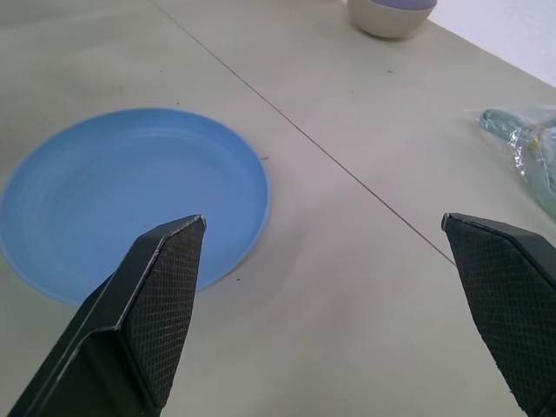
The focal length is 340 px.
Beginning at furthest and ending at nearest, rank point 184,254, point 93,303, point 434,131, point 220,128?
point 434,131, point 220,128, point 184,254, point 93,303

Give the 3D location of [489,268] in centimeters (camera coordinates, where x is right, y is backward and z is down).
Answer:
(5.1, -8.1, 1.4)

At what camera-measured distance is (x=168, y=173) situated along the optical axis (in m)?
0.309

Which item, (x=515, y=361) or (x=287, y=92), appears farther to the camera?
(x=287, y=92)

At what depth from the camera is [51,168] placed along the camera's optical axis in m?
0.283

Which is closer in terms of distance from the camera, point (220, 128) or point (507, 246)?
point (507, 246)

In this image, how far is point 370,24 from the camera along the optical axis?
51.0cm

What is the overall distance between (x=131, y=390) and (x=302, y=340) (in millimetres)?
189

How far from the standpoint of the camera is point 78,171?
29.3cm

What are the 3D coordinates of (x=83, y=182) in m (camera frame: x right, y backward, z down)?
(-0.160, -0.288, -0.022)

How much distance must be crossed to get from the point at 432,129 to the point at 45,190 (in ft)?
1.396

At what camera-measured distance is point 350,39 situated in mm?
538

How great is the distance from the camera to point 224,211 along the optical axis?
28.5 centimetres

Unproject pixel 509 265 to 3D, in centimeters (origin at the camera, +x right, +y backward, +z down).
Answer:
(5.1, -7.3, 1.2)

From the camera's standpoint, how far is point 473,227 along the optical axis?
0.087 metres

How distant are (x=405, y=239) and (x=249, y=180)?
0.153 meters

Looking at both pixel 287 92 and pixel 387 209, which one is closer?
pixel 387 209

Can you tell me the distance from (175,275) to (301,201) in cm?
24.8

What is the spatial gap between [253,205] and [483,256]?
21.8cm

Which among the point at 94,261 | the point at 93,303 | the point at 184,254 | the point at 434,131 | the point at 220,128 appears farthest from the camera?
the point at 434,131

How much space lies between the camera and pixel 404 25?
511 millimetres

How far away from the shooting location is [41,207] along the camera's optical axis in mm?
265

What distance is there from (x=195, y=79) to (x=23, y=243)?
270 mm
